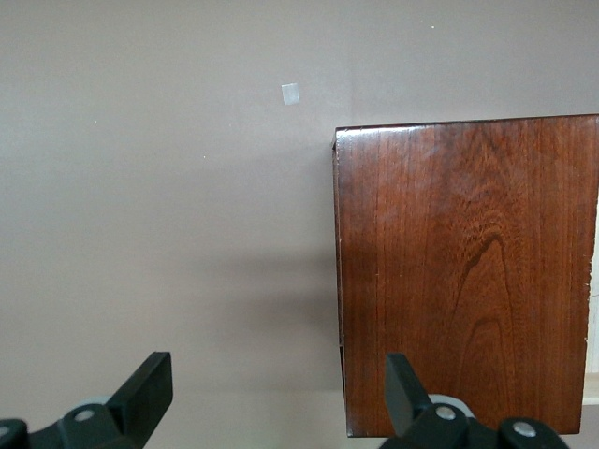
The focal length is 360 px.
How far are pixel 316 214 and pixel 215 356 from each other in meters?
0.304

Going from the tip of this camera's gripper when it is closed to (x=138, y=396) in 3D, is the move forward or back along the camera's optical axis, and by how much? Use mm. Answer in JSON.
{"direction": "back", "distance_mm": 44}

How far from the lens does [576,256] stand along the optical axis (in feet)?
1.203

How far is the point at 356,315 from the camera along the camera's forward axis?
1.270ft

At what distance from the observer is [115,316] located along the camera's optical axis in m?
0.626

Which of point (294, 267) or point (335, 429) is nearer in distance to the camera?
point (294, 267)

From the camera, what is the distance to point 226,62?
21.74 inches

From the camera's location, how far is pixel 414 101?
1.804ft

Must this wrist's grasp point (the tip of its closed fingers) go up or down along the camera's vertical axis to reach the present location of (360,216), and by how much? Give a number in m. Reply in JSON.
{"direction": "up", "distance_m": 0.075}

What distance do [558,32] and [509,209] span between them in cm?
35.4

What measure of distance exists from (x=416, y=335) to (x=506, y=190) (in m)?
0.175

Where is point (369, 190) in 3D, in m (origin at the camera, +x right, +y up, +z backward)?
(0.067, 0.039, -0.365)

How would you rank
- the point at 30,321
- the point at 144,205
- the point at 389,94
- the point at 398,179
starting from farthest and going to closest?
the point at 30,321 → the point at 144,205 → the point at 389,94 → the point at 398,179

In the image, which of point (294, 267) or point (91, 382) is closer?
point (294, 267)

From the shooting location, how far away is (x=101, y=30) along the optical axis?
553mm

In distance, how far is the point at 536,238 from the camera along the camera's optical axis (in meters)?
0.366

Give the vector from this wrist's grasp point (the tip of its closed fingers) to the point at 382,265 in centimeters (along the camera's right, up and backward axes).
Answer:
(9.3, 2.4, -21.3)

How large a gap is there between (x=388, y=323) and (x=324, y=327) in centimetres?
23.9

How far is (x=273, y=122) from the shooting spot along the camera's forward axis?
564 mm

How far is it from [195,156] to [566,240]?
50.5 centimetres

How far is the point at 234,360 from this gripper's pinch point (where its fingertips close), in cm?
50.4

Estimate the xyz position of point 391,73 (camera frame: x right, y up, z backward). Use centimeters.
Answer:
(13.5, 23.5, -54.5)

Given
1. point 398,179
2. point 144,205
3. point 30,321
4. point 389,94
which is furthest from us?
point 30,321

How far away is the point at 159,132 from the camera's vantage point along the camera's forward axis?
1.884 ft

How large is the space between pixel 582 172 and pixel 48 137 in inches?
28.82

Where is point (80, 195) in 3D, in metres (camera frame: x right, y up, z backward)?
(-0.369, 0.054, -0.597)
